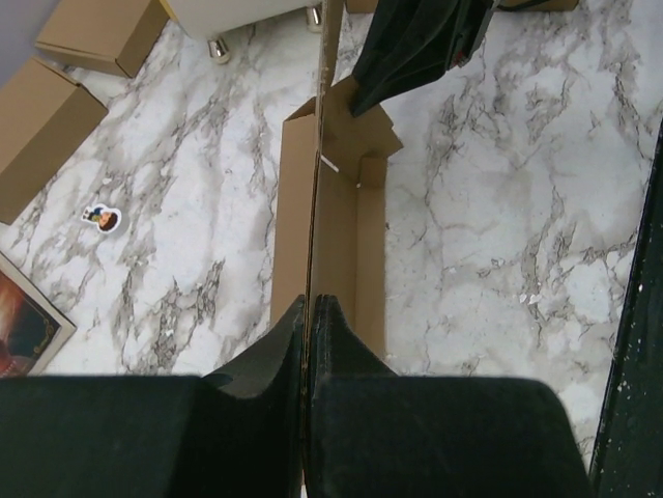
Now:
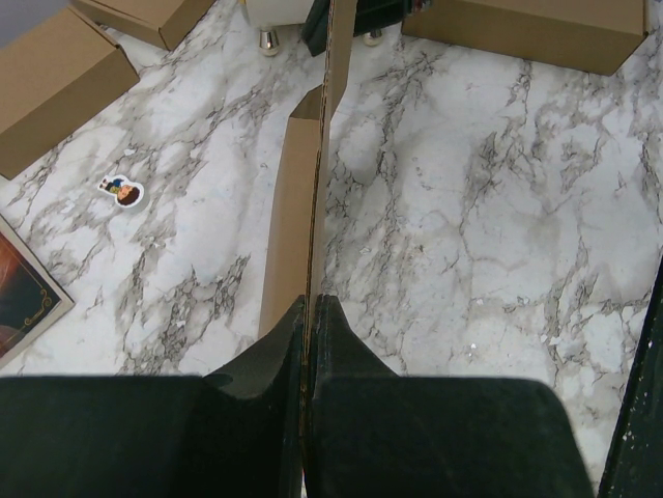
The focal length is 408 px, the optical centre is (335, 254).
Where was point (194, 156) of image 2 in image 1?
[164, 173]
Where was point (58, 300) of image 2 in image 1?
[58, 327]
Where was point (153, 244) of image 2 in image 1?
[137, 262]
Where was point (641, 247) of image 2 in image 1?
[622, 186]
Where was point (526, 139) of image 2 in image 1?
[487, 95]
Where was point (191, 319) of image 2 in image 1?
[178, 327]
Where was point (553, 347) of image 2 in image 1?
[534, 305]
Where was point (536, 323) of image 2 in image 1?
[513, 283]
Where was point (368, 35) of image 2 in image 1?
[315, 22]
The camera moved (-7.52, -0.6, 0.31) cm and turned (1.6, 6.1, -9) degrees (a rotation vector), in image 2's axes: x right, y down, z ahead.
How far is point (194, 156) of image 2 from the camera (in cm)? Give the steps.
In image 1: (164, 173)
Lens distortion: small
Without the rotation = (164, 173) rotated by (-1.6, -6.1, 9) degrees = (127, 151)
Disparity in x = 127 - 194 = -67 px
Pixels from centre = 127 - 335 = -208 px
Depth = (focal length · move right - pixels from centre · move ahead) / disparity = (408 · (-7.52) - (-208) · 0.31) / (-67) = (-3068.16 - (-64.48)) / (-67) = -3003.68 / (-67) = 44.8 cm
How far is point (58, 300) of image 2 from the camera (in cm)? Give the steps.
In image 1: (58, 327)
Lens distortion: small
Without the rotation = (58, 327) rotated by (-1.6, -6.1, 9) degrees = (-22, 294)
Disparity in x = -22 - 58 = -80 px
Pixels from centre = -22 - 335 = -357 px
Depth = (focal length · move right - pixels from centre · move ahead) / disparity = (408 · (-7.52) - (-357) · 0.31) / (-80) = (-3068.16 - (-110.67)) / (-80) = -2957.49 / (-80) = 37.0 cm
